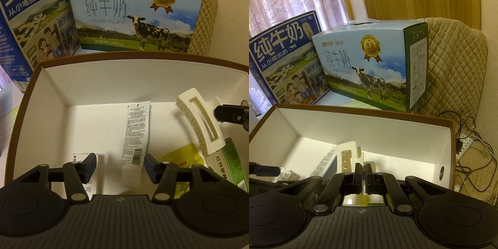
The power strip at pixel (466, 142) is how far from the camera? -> 57.1 cm
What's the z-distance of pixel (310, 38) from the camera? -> 32.5 cm
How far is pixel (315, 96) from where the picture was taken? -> 42.2 cm
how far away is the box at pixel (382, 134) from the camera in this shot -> 22.0 cm
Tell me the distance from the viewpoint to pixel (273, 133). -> 26.6 cm
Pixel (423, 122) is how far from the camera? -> 17.5 cm
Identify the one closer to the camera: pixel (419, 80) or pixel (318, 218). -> Pixel (318, 218)
